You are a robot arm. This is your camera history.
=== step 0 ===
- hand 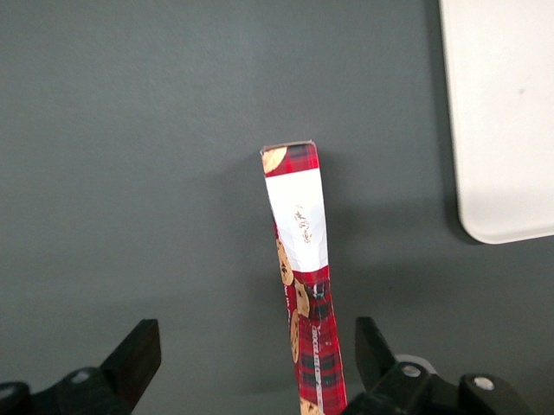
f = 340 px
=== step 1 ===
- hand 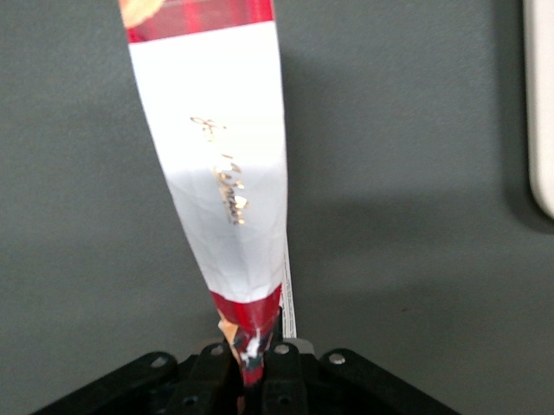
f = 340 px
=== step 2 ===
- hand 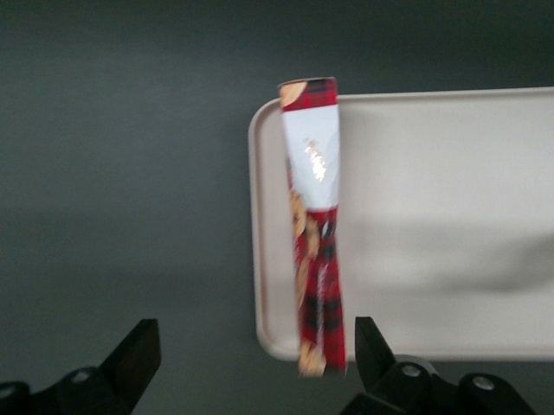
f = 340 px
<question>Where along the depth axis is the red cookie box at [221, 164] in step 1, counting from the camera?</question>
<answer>Estimated at 3.6 inches.</answer>
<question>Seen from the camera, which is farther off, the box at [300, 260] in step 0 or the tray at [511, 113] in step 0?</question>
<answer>The tray is more distant.</answer>
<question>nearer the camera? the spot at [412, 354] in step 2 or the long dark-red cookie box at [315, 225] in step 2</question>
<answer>Closer: the long dark-red cookie box at [315, 225] in step 2</answer>
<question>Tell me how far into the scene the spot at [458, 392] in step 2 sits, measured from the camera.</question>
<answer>I'd estimate 3.9 inches.</answer>
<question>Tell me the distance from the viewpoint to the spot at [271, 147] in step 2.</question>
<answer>The depth is 13.4 inches.</answer>
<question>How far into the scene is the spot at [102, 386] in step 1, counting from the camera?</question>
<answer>Its depth is about 3.8 inches.</answer>
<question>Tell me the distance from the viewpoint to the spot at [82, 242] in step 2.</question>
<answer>Depth: 14.4 inches.</answer>
